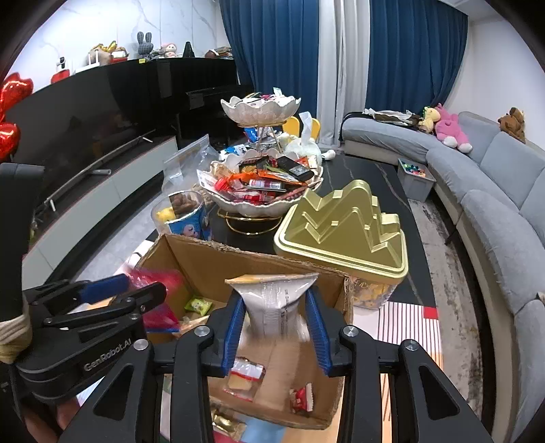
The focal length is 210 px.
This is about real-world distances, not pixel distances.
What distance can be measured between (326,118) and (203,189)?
7.405 feet

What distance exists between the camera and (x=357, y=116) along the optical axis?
66.81 inches

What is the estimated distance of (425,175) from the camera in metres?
1.269

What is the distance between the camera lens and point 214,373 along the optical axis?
0.064m

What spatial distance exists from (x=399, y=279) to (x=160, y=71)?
78.00 inches

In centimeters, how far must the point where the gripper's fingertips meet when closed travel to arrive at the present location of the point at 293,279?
1.7

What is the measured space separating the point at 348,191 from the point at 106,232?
1489 millimetres

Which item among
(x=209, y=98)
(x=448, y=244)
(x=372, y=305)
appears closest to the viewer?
(x=372, y=305)

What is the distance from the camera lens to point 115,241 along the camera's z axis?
3.524ft

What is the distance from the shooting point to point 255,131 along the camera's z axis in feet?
2.688

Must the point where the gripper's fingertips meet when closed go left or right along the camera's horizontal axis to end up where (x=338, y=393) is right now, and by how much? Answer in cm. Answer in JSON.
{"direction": "right", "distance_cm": 4.4}

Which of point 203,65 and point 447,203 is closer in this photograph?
point 447,203

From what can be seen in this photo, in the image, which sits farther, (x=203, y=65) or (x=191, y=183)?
(x=203, y=65)

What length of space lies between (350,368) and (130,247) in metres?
1.329

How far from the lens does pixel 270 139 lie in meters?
0.798

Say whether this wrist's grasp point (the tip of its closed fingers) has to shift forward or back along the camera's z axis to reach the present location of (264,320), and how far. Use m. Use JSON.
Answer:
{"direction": "back", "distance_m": 0.021}

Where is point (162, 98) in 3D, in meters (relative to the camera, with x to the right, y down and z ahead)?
(-0.939, -1.128, 1.283)

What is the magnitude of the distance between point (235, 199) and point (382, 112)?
194.5cm

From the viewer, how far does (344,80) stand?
5.799 ft

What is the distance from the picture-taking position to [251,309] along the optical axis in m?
0.108

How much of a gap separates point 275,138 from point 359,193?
0.616 m

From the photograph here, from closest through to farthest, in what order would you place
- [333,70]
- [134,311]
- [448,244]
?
[134,311] < [448,244] < [333,70]

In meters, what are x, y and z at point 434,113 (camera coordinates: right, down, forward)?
(1.708, -1.302, 1.475)

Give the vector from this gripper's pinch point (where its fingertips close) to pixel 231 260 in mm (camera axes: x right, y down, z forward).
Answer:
(-52, -6, 109)

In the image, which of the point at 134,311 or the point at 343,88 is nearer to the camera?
the point at 134,311

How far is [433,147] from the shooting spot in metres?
1.257

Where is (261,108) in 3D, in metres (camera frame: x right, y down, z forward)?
(-0.029, -0.269, 0.389)
